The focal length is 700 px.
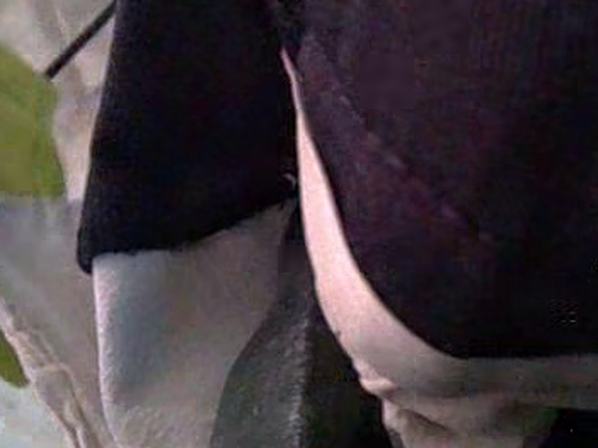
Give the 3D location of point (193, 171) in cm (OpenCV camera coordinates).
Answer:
(-1.2, -0.6, 8.1)

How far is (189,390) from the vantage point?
0.291ft

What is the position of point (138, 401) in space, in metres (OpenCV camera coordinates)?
(-0.020, 0.022, 0.089)

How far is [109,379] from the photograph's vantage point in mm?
89

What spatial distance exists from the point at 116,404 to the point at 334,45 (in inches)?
2.20

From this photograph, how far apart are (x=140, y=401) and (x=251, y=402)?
0.102ft

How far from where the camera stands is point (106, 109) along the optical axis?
0.08 metres

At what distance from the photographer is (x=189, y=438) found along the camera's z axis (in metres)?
0.09

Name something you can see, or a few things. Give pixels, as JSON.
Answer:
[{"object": "navy cloth", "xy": [566, 72]}]

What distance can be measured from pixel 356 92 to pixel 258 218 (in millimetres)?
35

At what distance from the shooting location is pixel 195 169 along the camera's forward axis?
81mm

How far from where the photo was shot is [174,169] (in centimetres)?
8.0

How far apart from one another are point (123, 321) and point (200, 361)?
0.01 metres

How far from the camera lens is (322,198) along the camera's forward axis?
0.189 feet

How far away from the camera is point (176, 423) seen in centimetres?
8.9
